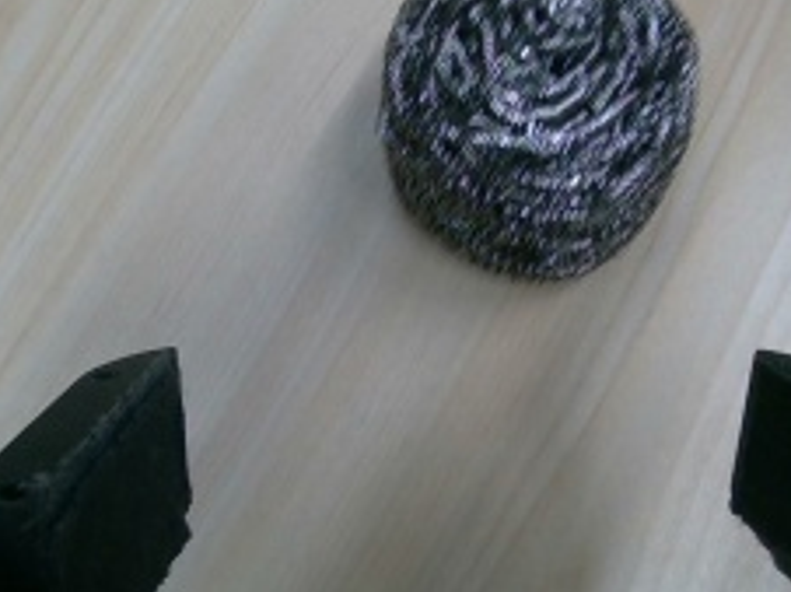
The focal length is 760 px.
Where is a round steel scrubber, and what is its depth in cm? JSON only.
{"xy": [540, 57], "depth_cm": 12.8}
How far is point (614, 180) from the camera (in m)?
0.13
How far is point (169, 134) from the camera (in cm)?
17.0
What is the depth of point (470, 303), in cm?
16.0
